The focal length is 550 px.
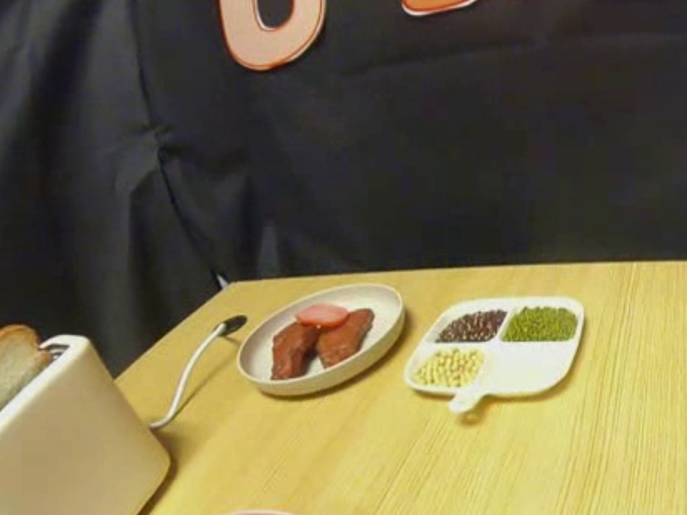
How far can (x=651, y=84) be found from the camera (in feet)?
1.831

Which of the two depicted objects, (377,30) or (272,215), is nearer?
(377,30)

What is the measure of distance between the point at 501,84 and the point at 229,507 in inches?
25.10

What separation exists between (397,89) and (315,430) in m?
0.570

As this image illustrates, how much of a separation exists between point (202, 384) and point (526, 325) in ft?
1.341

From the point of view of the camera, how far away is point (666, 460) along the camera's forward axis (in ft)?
0.925

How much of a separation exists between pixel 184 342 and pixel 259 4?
25.71 inches

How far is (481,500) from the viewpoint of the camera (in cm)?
32.1

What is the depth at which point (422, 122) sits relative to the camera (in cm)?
80.3

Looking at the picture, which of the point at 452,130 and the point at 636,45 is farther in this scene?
the point at 452,130

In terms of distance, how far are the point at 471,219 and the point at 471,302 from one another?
279mm

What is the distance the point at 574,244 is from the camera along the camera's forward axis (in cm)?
72.2

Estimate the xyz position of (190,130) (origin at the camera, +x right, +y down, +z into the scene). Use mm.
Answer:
(-385, -328, 1215)

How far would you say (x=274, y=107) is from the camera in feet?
3.309

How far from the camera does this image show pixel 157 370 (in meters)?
0.768

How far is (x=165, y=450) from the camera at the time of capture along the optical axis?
1.626 ft

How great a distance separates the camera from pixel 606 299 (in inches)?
19.96

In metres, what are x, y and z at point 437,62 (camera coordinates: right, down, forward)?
(0.104, -0.315, 0.737)

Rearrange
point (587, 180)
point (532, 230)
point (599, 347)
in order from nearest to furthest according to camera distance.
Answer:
point (599, 347)
point (587, 180)
point (532, 230)

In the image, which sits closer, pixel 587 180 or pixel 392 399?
pixel 392 399

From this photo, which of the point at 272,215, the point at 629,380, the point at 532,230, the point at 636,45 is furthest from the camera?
the point at 272,215

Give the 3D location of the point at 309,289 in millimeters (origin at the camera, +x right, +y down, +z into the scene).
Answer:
(-54, 53, 854)

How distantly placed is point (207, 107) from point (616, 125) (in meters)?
0.863
